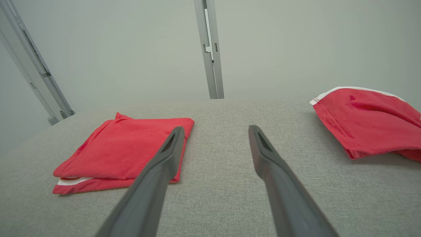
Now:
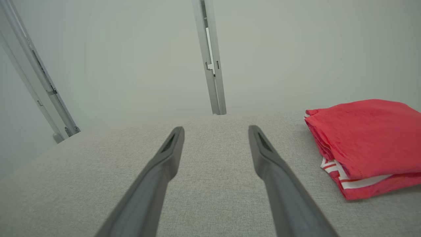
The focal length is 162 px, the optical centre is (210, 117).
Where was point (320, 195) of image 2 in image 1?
[314, 176]
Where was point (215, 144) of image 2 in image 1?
[211, 126]
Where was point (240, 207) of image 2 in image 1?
[233, 187]
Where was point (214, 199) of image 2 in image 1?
[207, 179]
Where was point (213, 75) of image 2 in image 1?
[212, 60]
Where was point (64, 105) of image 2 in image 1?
[59, 88]
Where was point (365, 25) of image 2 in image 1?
[371, 8]
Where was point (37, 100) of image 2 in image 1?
[30, 83]
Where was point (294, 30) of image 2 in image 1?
[297, 11]
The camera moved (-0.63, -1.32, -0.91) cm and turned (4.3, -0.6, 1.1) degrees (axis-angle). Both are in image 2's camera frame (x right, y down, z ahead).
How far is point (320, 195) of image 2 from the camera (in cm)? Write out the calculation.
In image 1: (314, 176)
Lens distortion: small
With the camera's turn undone = (314, 176) rotated by (-4.3, 0.6, -1.1) degrees = (321, 189)
Shift in y = 189 - 195 = -6 px, too small to triangulate
Estimated depth ~ 21.9 cm
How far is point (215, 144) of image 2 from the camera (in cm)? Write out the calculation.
In image 1: (211, 126)
Lens distortion: small
With the camera's turn undone = (211, 126) rotated by (-4.3, 0.6, -1.1) degrees = (213, 138)
Shift in y = 138 - 144 = -6 px, too small to triangulate
Estimated depth ~ 36.0 cm
